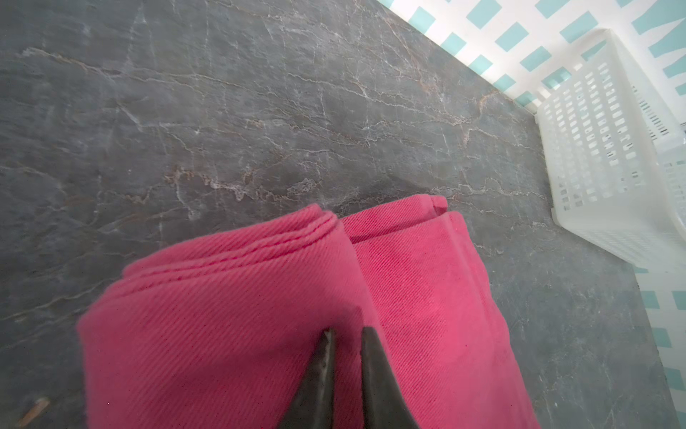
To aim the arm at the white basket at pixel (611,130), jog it 305 mm right and 38 mm up.
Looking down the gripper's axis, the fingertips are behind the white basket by 222 mm.
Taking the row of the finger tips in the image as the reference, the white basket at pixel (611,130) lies above it.
